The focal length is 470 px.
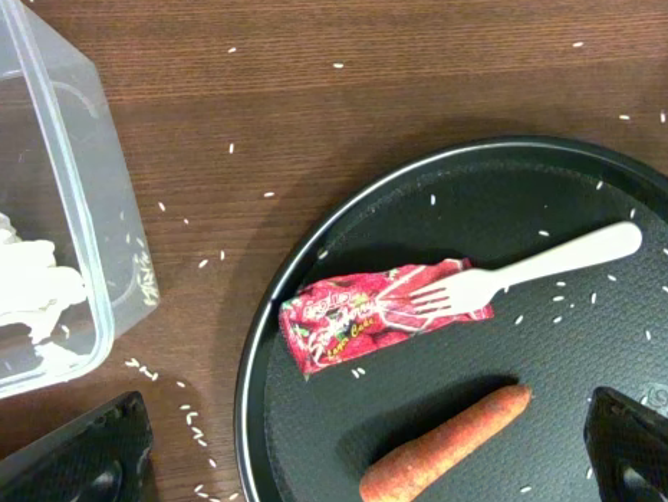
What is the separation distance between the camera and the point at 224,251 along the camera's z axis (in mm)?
306

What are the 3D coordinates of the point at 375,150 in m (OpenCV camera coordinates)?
(0.028, -0.065, 0.302)

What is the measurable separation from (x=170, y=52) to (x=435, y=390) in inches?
10.88

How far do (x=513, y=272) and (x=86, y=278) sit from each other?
241 millimetres

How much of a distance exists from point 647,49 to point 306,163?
0.24m

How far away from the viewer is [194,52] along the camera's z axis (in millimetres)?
299

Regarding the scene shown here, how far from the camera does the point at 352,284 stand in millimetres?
287

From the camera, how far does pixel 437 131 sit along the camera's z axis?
30.1cm

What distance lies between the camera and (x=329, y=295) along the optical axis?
11.28 inches

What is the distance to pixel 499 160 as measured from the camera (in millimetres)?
295

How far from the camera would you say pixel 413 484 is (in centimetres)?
28.2

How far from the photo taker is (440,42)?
0.978 ft

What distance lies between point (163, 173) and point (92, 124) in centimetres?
5.4

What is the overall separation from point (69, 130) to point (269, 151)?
0.12m

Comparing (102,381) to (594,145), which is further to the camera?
(102,381)

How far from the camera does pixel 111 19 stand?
0.30m

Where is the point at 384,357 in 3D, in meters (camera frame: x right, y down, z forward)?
(0.034, 0.070, 0.306)

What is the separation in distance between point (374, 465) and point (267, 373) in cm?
9.1

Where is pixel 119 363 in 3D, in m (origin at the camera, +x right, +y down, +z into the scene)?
(-0.137, 0.072, 0.310)
